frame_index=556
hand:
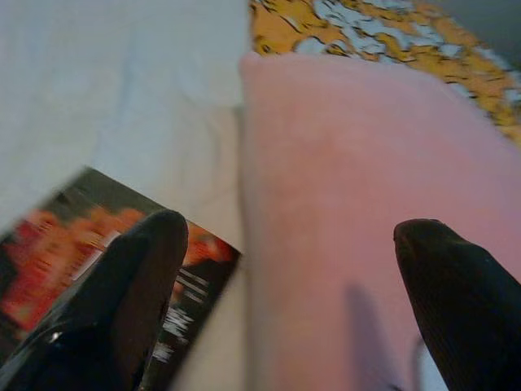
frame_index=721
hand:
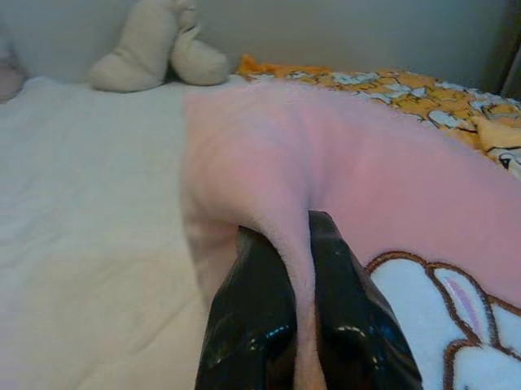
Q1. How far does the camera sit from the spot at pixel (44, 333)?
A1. About 33.7 centimeters from the camera.

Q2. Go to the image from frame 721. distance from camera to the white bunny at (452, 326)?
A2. Depth: 9.9 centimeters.

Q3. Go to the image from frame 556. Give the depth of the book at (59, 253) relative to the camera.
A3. Roughly 21.4 centimeters from the viewpoint.

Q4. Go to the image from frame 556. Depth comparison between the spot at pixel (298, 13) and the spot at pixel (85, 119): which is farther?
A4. The farther one is the spot at pixel (298, 13).

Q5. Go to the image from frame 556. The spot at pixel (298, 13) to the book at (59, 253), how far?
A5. Roughly 55.8 centimeters.

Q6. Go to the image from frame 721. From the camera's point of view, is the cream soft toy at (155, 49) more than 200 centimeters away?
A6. Nope

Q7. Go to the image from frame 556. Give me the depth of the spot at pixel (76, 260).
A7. About 21.4 centimeters.

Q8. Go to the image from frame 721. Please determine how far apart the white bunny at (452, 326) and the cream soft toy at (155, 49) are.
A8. 117.3 centimeters or so.

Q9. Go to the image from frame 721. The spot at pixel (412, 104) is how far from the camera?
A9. I'd estimate 100.1 centimeters.

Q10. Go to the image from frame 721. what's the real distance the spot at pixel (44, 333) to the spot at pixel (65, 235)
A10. Roughly 16.8 centimeters in a straight line.

